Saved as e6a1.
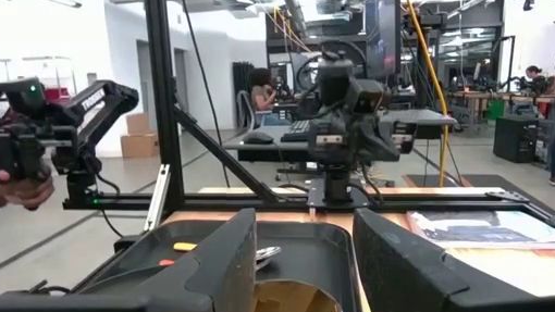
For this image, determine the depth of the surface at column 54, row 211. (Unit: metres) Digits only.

3.49

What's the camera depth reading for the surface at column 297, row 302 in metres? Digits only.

0.27

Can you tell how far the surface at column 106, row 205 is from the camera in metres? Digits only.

0.82

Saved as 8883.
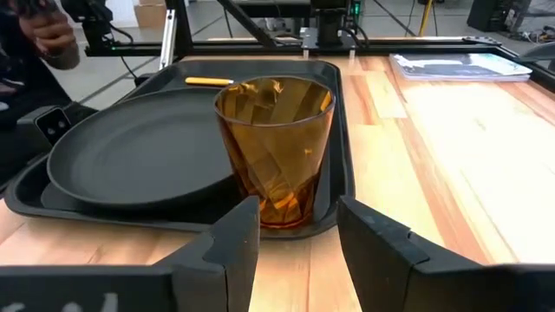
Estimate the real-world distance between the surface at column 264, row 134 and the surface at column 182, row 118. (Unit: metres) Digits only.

0.26

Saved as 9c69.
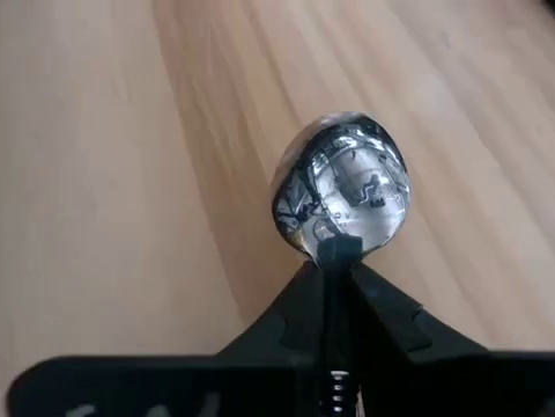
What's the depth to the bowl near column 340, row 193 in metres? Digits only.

0.10

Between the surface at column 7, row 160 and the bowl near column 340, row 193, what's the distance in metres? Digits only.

0.12

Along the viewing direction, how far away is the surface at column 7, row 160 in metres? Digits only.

0.14

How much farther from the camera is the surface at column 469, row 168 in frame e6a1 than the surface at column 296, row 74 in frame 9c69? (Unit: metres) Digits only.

4.31

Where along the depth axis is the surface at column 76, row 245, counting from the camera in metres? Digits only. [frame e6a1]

2.71

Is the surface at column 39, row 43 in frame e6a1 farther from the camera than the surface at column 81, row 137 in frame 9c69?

Yes.

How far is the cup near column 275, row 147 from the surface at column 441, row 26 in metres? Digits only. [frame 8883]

5.58

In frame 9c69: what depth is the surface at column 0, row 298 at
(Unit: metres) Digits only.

0.12

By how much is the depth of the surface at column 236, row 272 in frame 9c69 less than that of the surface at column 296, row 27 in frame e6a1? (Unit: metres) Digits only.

5.65

